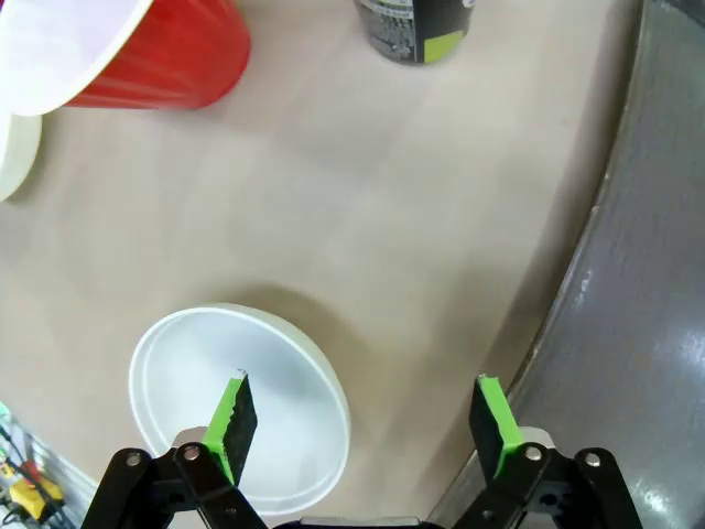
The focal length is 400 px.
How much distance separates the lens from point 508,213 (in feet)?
0.590

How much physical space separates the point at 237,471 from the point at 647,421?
227 millimetres

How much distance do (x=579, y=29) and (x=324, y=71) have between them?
0.135m

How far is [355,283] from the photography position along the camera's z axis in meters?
0.197

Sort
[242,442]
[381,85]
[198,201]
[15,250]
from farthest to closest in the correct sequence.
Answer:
1. [15,250]
2. [198,201]
3. [381,85]
4. [242,442]

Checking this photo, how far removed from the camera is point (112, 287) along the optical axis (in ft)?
0.723

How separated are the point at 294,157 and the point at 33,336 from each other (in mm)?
258

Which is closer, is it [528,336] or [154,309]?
[528,336]

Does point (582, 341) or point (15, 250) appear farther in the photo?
point (15, 250)

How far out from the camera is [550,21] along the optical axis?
6.20 inches

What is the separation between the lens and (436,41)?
0.144 meters

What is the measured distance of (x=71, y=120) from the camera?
8.09 inches

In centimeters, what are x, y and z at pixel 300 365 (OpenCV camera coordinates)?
(-3.1, 4.8, 20.5)

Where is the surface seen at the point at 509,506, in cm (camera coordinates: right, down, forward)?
(3.2, 5.0, 7.1)

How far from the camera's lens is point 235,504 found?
7.4cm

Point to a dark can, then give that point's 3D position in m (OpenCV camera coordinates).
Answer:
(418,24), at (0.022, -0.091, 0.125)

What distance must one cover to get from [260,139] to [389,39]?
0.082m

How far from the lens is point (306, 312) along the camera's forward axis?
20.4 cm
